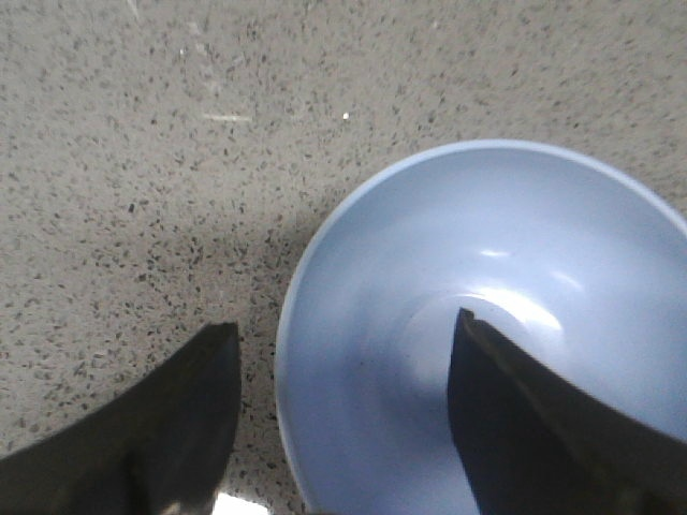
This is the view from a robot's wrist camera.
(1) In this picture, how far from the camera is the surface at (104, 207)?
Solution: Somewhere near 205 mm.
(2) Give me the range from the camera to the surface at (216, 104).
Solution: Close to 220 mm.
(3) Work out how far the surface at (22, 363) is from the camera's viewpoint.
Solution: 187 mm.
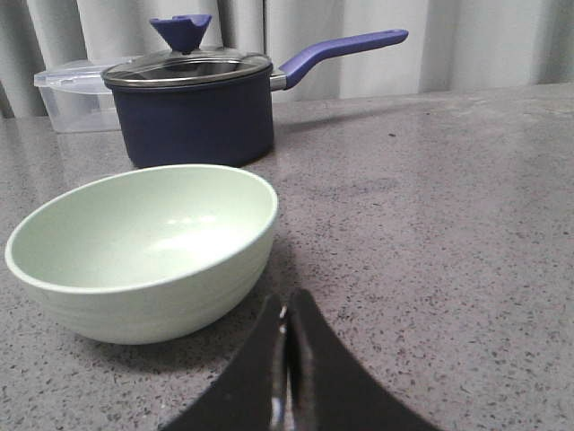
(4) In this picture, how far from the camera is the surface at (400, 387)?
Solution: Somewhere near 225 mm.
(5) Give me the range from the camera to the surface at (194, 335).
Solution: Close to 256 mm.
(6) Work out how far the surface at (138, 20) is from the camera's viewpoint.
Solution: 681 mm.
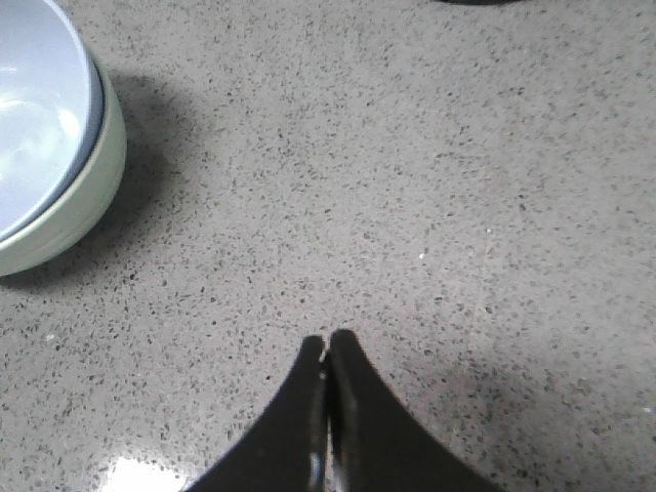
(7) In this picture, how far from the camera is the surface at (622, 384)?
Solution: Somewhere near 205 mm.
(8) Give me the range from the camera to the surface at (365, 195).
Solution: Close to 256 mm.
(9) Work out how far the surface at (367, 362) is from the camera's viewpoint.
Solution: 97 mm.
